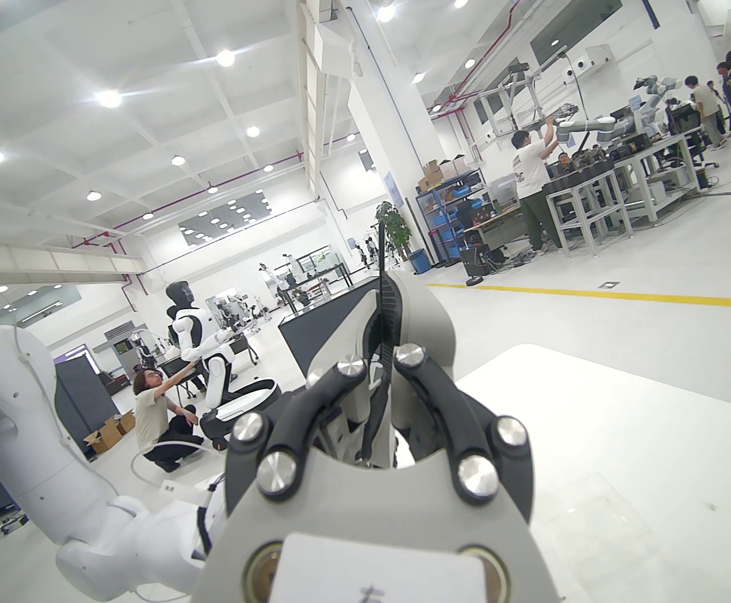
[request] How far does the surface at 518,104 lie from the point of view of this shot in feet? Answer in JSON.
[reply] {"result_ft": 12.3}
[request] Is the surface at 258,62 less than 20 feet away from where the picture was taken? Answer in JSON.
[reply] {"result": true}
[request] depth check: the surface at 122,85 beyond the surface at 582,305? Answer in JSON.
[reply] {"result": true}
